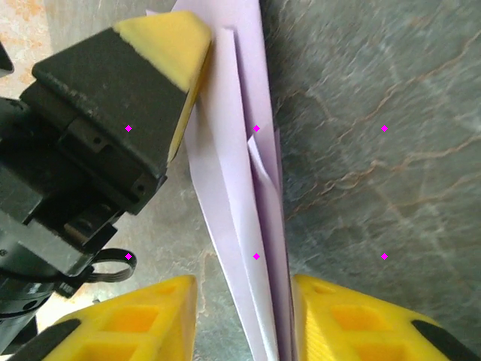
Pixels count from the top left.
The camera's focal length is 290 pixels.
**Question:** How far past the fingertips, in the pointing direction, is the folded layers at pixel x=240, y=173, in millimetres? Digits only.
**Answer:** 42

